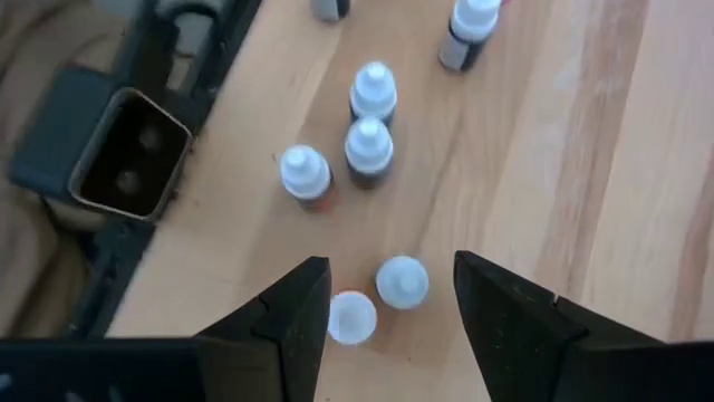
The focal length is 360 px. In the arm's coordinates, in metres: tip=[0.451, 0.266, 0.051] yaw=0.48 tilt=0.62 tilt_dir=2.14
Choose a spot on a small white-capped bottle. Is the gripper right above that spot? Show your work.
Small white-capped bottle: pixel (474, 17)
Where the gripper would land: (392, 267)
Gap right in the picture ≈ 0.034 m
Gap up in the picture ≈ 0.098 m
Picture right, in the arm's axes = (cos(yaw), sin(yaw)) = (cos(0.48), sin(0.48)) = (0.887, 0.462)
Picture up, in the arm's axes = (-sin(yaw), cos(yaw)) = (-0.462, 0.887)
Move = gap right × picture right + gap up × picture up = 0.034 × (0.887, 0.462) + 0.098 × (-0.462, 0.887) = (-0.015, 0.103) m
New position = tip + move = (0.451, 0.266) + (-0.015, 0.103) = (0.436, 0.369) m
Distance to move = √((-0.015)² + 0.103²) = 0.104 m
Lined up (within 0.02 m)? 0.104 ≥ 0.02, so no
